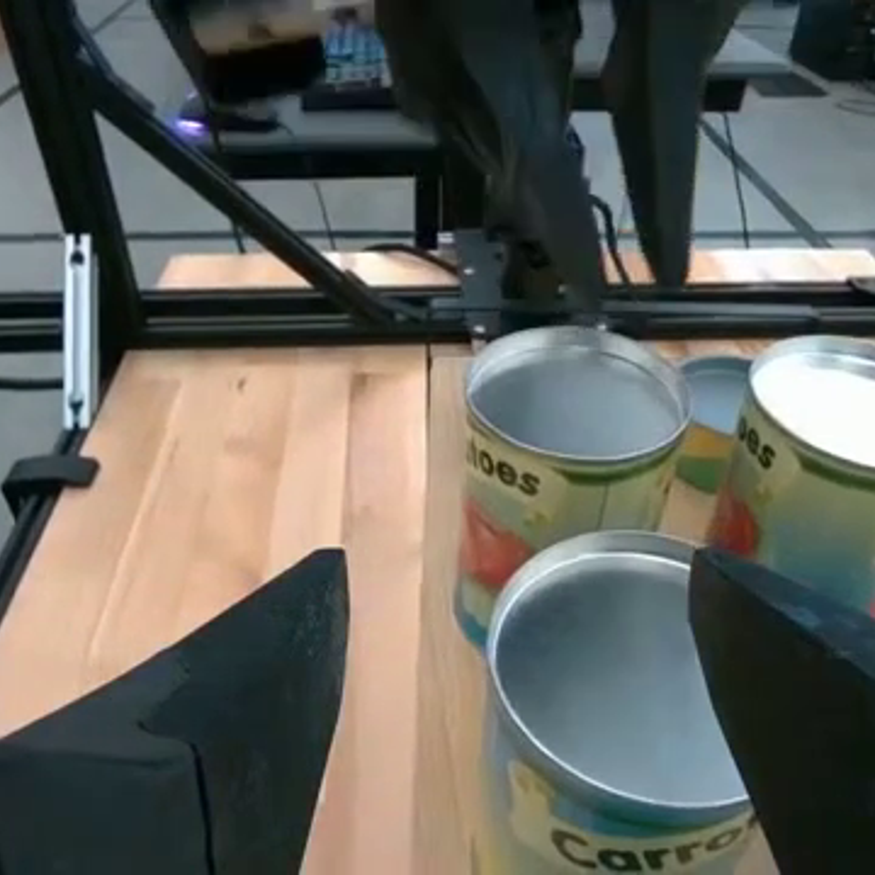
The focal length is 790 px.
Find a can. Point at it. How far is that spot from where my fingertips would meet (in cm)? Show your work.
Where the fingertips would meet: pixel (533, 578), depth ≈ 10.9 cm
Can: pixel (577, 399), depth ≈ 23.6 cm
Ahead = object depth - fingertip depth = 23.6 - 10.9 = 12.7 cm
Right of the fingertips ≈ 2.5 cm
Down from the fingertips ≈ -3.2 cm
Total distance = √(ahead² + right² + down²) = √(12.7² + 2.5² + (-3.2)²) = 13.3 cm
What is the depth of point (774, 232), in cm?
292.0
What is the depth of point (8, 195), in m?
3.013
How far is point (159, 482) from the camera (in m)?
0.556
